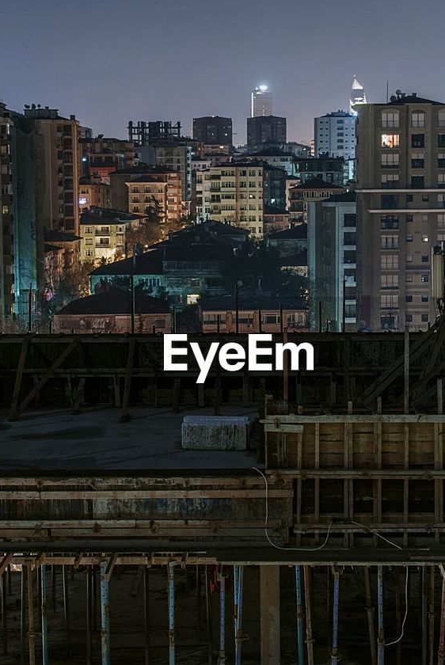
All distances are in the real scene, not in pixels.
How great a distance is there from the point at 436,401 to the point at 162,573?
10656 millimetres

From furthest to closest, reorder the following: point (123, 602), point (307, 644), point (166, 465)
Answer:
1. point (123, 602)
2. point (166, 465)
3. point (307, 644)

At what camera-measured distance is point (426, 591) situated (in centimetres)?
2679

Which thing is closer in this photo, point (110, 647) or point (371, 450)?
point (371, 450)

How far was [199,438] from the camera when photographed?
25284 mm

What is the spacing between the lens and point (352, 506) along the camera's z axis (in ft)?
69.6

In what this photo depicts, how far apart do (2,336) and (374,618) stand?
12959 mm

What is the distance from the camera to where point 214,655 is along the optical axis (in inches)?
983

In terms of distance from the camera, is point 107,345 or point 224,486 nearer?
point 224,486

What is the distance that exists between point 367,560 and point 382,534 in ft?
4.50

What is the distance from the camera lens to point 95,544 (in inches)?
816

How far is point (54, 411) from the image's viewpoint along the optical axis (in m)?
31.6

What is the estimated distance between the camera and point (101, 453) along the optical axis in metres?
25.8

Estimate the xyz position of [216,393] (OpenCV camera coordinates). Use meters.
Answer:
(-0.15, 1.51, 30.79)

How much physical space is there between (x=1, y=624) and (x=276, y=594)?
8981 millimetres

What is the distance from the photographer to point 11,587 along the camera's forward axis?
3130 cm

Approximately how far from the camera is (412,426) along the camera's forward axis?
840 inches

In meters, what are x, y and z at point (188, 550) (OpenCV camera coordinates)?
(-0.56, 3.58, 20.54)

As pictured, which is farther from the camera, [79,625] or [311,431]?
[79,625]

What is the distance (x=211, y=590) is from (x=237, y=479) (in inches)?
212

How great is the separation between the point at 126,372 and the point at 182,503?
1197cm

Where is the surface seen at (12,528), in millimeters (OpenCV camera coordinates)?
(-3463, 3229, 20671)

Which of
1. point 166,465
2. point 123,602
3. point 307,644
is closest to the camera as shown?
point 307,644
